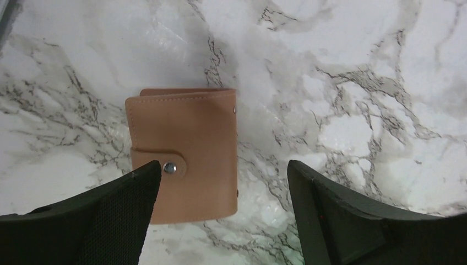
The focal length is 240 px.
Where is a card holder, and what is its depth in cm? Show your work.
Location: (185, 143)
Edge pixels: (131, 157), (236, 153)
Span in pixels = √((236 - 131)² + (157 - 153)²) = 105 px
Physical span ≈ 7.9 cm
Distance from the camera = focal length · physical span / span in pixels = 240 · 7.9 / 105 = 18.1 cm
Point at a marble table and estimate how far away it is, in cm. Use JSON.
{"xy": [352, 72], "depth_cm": 20.5}
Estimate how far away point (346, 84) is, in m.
0.21
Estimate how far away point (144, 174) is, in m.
0.12
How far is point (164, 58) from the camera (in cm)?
17.7
